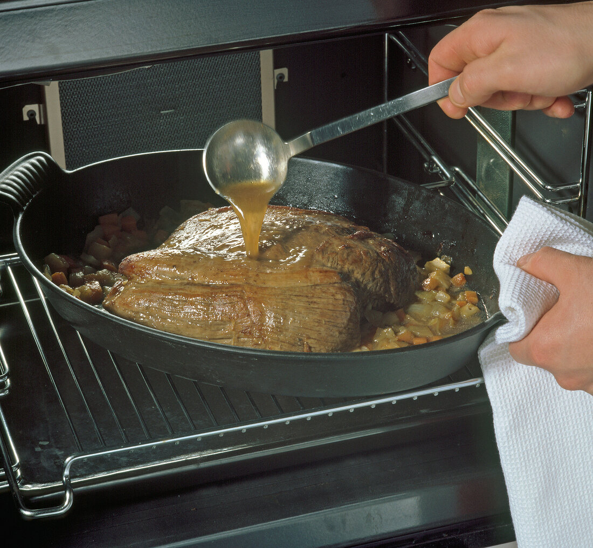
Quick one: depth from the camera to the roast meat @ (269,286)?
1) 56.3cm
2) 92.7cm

2

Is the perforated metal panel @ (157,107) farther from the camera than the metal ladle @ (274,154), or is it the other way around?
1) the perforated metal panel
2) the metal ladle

1

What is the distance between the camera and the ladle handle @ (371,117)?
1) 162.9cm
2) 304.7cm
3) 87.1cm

3

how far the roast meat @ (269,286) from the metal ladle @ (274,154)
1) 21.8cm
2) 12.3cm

2

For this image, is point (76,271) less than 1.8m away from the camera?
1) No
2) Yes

2

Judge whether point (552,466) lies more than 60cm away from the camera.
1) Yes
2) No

1

